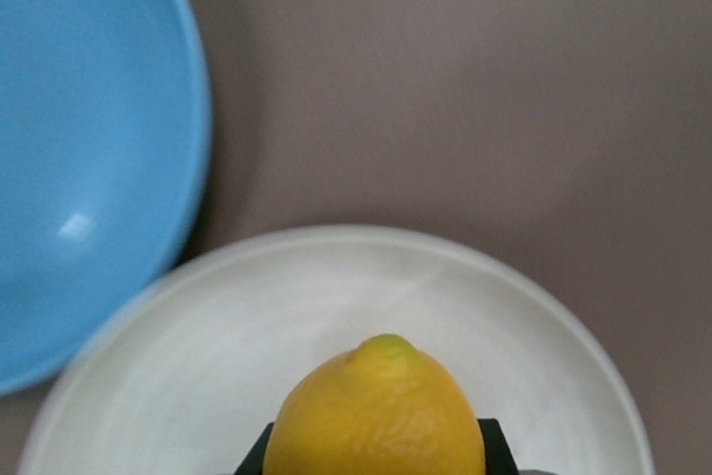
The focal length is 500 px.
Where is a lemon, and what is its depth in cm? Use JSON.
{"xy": [374, 463], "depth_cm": 10.6}
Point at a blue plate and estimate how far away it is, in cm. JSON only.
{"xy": [106, 102], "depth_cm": 18.5}
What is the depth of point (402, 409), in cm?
11.6
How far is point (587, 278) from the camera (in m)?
0.213
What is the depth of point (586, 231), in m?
0.210
